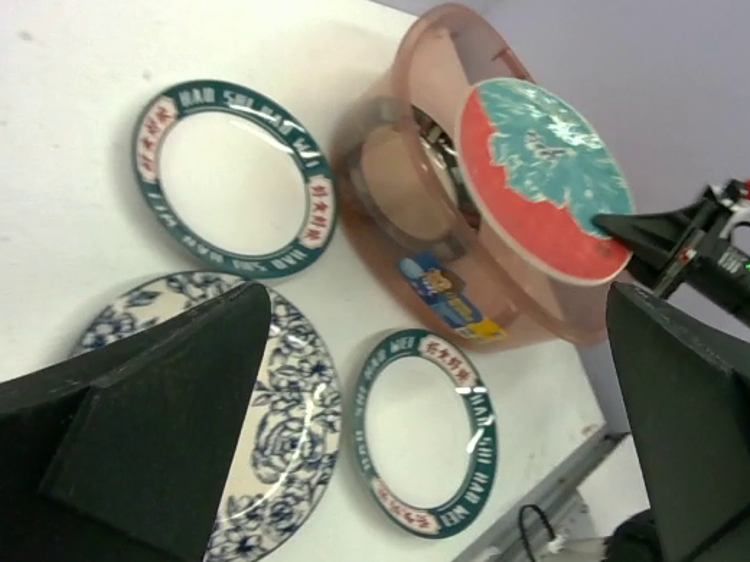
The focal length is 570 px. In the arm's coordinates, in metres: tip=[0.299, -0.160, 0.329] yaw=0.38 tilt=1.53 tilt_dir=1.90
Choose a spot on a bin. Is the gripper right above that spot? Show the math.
Bin: at (411, 211)
Going straight down, the gripper lands at: (49, 481)
Offset right in the picture ≈ 0.186 m
Offset up in the picture ≈ 0.253 m
Picture right, in the arm's axes = (cos(yaw), sin(yaw)) = (cos(0.38), sin(0.38)) = (0.929, 0.371)
Picture up, in the arm's axes = (-sin(yaw), cos(yaw)) = (-0.371, 0.929)
Move = offset right * picture right + offset up * picture up = 0.186 * (0.929, 0.371) + 0.253 * (-0.371, 0.929) = (0.079, 0.304) m
Goal = tip + move = (0.299, -0.160) + (0.079, 0.304) = (0.378, 0.144) m
Distance to move = sqrt(0.079^2 + 0.304^2) = 0.314 m
Lined up (within 0.02 m)? 0.314 >= 0.02, so no
